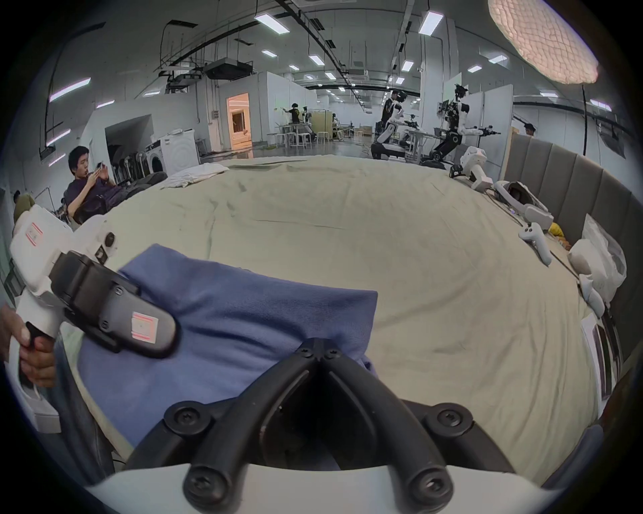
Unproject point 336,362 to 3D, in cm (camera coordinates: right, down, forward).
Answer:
(0.7, 4.7, 7.7)

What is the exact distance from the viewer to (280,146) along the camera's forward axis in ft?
16.96

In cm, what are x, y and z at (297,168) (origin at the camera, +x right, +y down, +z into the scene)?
(-8.0, -29.8, 59.1)

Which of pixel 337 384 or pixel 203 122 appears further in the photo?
pixel 203 122

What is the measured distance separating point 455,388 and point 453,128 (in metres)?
2.87

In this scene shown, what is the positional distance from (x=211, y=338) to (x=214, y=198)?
1.289ft

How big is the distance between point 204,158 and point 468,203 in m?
7.21

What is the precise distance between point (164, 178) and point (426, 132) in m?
4.13

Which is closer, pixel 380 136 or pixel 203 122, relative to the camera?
pixel 380 136

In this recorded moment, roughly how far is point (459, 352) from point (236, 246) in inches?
11.27

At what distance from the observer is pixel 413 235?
10.71 inches

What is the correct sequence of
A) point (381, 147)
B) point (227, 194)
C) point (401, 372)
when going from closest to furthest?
point (401, 372)
point (227, 194)
point (381, 147)

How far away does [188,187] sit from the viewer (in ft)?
1.72

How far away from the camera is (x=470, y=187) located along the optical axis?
599mm

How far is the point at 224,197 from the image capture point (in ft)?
1.30

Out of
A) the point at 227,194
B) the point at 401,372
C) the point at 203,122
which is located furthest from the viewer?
the point at 203,122

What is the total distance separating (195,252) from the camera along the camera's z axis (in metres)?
0.24

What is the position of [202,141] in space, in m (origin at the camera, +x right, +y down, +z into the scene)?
(-4.417, -4.294, 5.289)

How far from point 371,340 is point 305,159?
0.80 m

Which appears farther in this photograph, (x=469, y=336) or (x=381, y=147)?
(x=381, y=147)

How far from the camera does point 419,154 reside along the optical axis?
128.04 inches

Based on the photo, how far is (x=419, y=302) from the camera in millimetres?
174

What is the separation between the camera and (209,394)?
0.313ft
